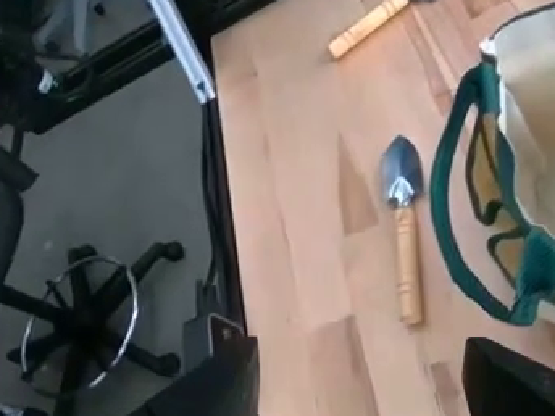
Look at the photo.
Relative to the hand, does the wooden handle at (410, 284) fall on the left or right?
Right.
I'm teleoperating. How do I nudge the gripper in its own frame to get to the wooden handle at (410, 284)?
5.6 centimetres right, 9.5 centimetres down and 26.6 centimetres forward.
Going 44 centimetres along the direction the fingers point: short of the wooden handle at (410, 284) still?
No.
